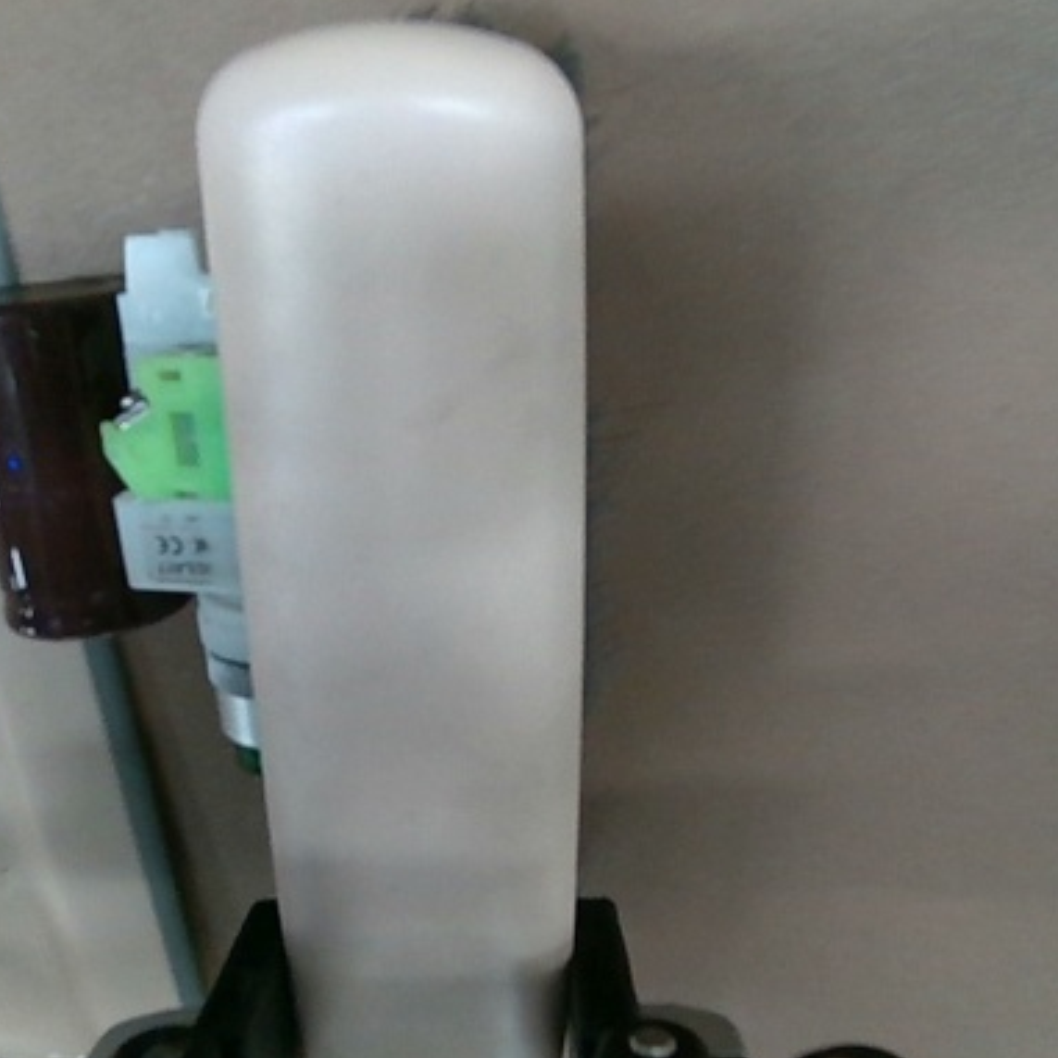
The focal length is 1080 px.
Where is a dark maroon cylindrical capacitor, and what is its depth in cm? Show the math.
Location: (37, 365)
Opposite edges: (26, 288), (101, 635)
Apparent size = sqrt((101 - 26)**2 + (635 - 288)**2) = 355 px
Real size ~ 5.3 cm
Distance from the camera = focal length * real size / apparent size = 1080 * 5.3 / 355 = 16.1 cm
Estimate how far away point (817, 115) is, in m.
0.140
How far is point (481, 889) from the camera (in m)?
0.125
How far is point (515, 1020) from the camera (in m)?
0.133
